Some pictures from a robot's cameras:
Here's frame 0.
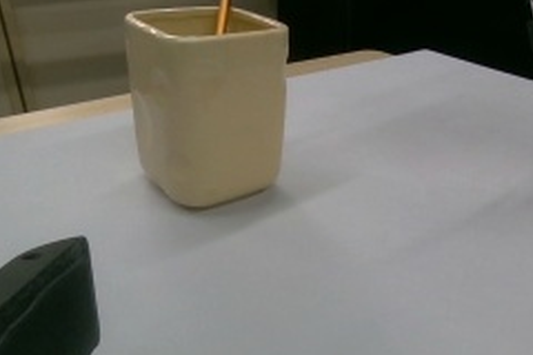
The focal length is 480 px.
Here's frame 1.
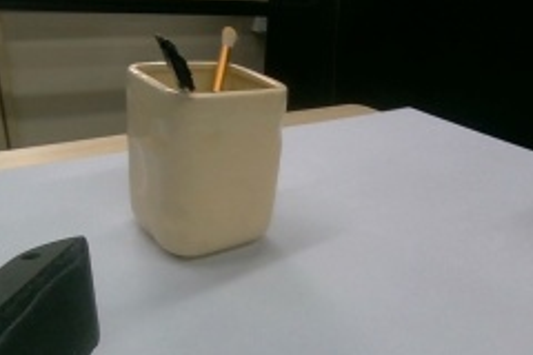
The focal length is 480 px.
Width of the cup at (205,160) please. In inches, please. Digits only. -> 3.8
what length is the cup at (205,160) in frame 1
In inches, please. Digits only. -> 5.3
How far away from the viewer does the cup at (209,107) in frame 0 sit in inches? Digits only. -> 10.8
